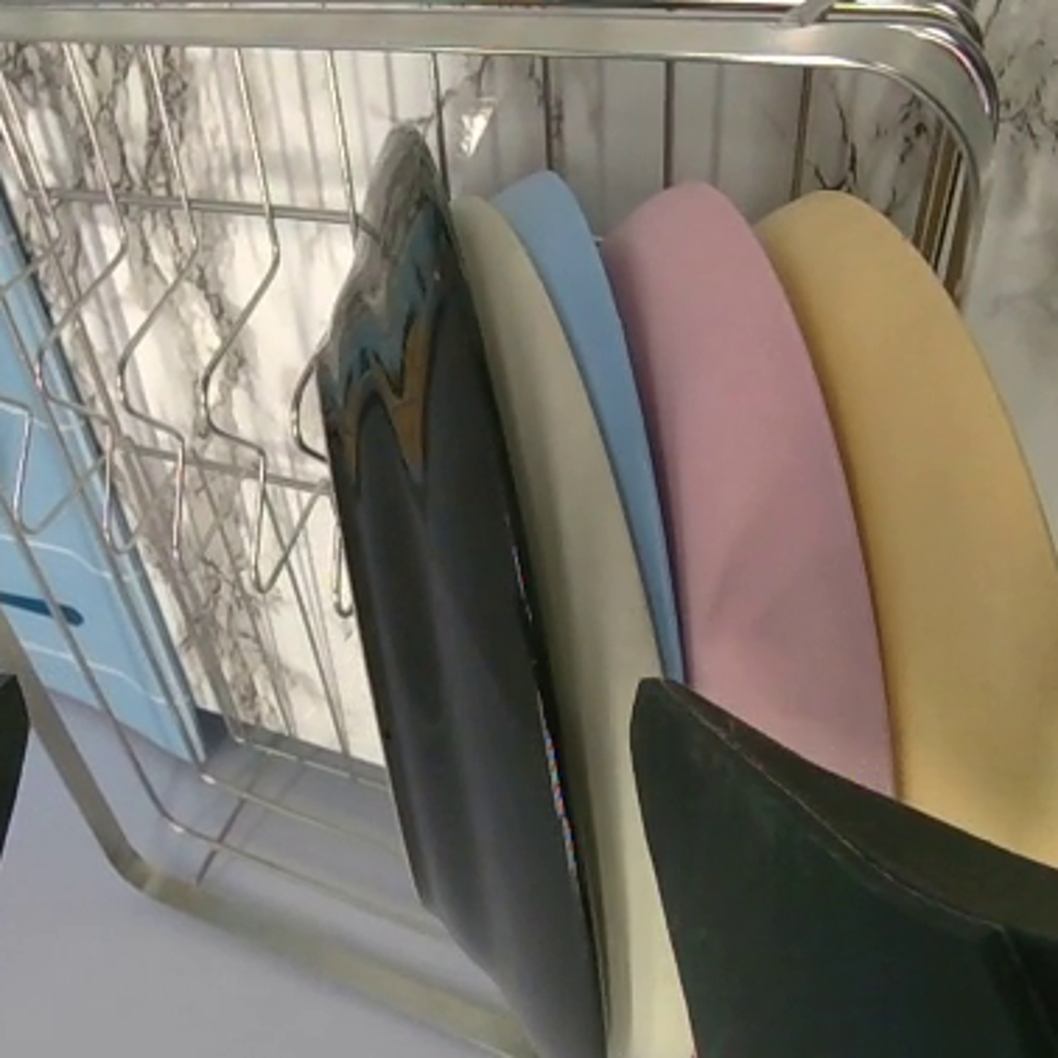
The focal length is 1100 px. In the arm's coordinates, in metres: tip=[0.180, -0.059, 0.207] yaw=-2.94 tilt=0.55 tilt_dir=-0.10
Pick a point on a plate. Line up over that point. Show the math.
Plate: at (583, 561)
Where the gripper would land: (445, 552)
Gap right in the image ~ 0.021 m
Gap up in the image ~ 0.005 m
Image right, in the arm's axes = (cos(yaw), sin(yaw)) = (cos(-2.94), sin(-2.94)) = (-0.980, -0.200)
Image up, in the arm's axes = (-sin(yaw), cos(yaw)) = (0.200, -0.980)
Move = gap right * image right + gap up * image up = 0.021 * (-0.980, -0.200) + 0.005 * (0.200, -0.980) = (-0.020, -0.009) m
Target = tip + move = (0.180, -0.059) + (-0.020, -0.009) = (0.160, -0.068) m
Distance to move = sqrt((-0.020)**2 + (-0.009)**2) = 0.022 m
Already lined up (within 0.02 m)? 0.022 >= 0.02, so no
